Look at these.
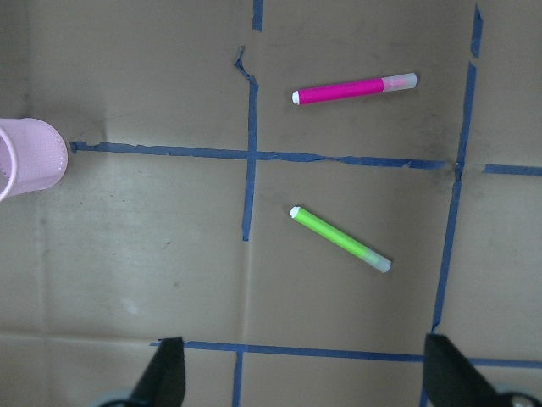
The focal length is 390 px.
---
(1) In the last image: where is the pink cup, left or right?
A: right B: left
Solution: B
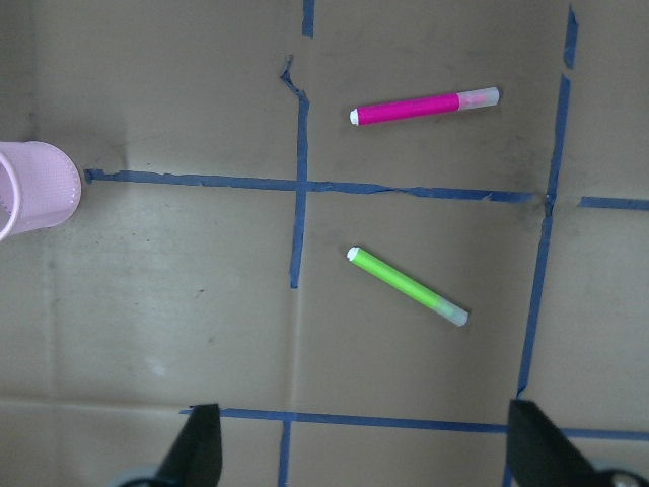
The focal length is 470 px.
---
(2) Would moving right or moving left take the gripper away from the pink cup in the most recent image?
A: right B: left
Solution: A
